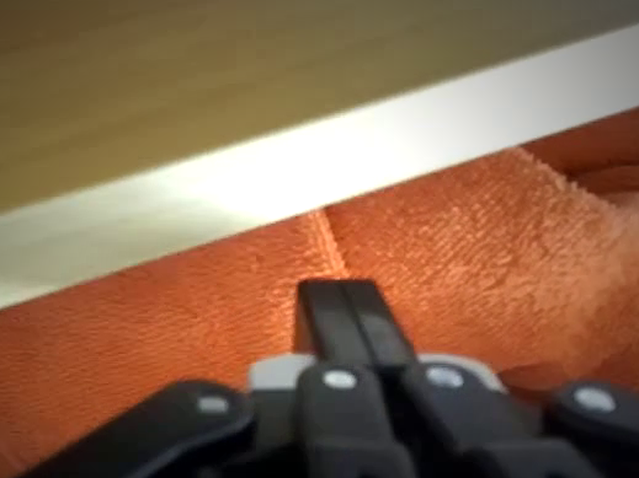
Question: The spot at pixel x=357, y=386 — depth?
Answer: The spot at pixel x=357, y=386 sits about 12.7 centimeters away.

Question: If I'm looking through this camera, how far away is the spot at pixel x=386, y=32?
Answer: The camera is 17.6 centimeters from the spot at pixel x=386, y=32.

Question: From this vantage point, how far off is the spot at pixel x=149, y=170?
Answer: Maybe 14.4 centimeters.

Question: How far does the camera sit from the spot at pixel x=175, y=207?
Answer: Close to 15.0 centimeters.

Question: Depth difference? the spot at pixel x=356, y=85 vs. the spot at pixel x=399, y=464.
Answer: Something like 6.0 centimeters.

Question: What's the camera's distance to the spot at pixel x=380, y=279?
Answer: Depth: 24.5 centimeters.

